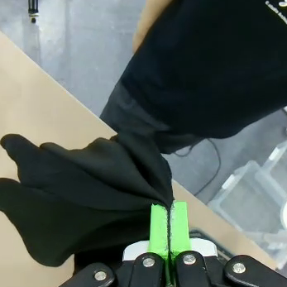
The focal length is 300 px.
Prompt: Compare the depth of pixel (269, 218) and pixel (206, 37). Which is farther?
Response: pixel (269, 218)

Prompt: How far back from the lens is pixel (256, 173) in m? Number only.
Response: 1.61

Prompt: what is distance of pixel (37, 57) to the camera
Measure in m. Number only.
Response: 1.58

